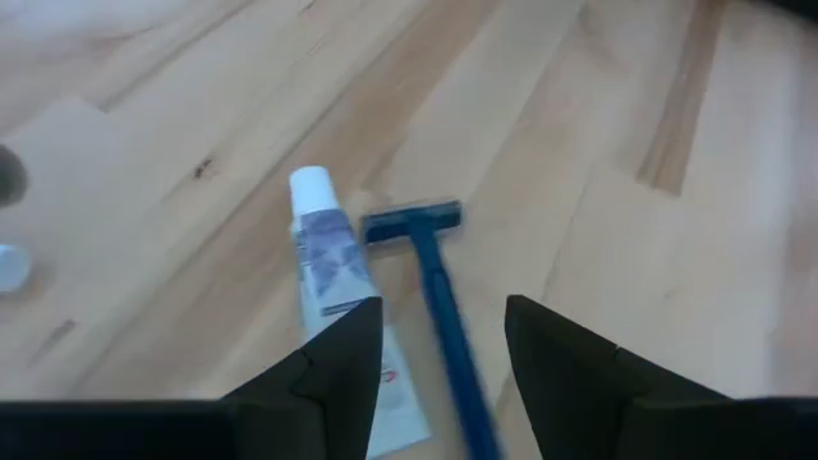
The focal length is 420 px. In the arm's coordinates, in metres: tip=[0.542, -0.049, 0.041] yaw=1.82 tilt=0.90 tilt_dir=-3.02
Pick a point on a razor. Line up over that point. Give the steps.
Razor: at (439, 298)
Where the gripper would land: (422, 350)
Error right in the image: about 0.006 m
Error up in the image: about 0.019 m
Image right, in the arm's axes = (cos(yaw), sin(yaw)) = (cos(1.82), sin(1.82)) = (-0.247, 0.969)
Image up, in the arm's axes = (-sin(yaw), cos(yaw)) = (-0.969, -0.247)
Move = error right * image right + error up * image up = 0.006 * (-0.247, 0.969) + 0.019 * (-0.969, -0.247) = (-0.020, 0.001) m
Target = tip + move = (0.542, -0.049) + (-0.020, 0.001) = (0.522, -0.048) m
Length of the move = sqrt((-0.020)^2 + 0.001^2) = 0.02002 m
Already lined up (within 0.02 m)? 0.02002 >= 0.02, so no
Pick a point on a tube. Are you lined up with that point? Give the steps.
Tube: at (335, 281)
Where the gripper would land: (422, 350)
Error right in the image: about -0.031 m
Error up in the image: about 0.018 m
Image right, in the arm's axes = (cos(yaw), sin(yaw)) = (cos(1.82), sin(1.82)) = (-0.247, 0.969)
Image up, in the arm's axes = (-sin(yaw), cos(yaw)) = (-0.969, -0.247)
Move = error right * image right + error up * image up = -0.031 * (-0.247, 0.969) + 0.018 * (-0.969, -0.247) = (-0.010, -0.034) m
Target = tip + move = (0.542, -0.049) + (-0.010, -0.034) = (0.532, -0.083) m
Length of the move = sqrt((-0.010)^2 + (-0.034)^2) = 0.035 m
Lined up (within 0.02 m)? 0.035 >= 0.02, so no
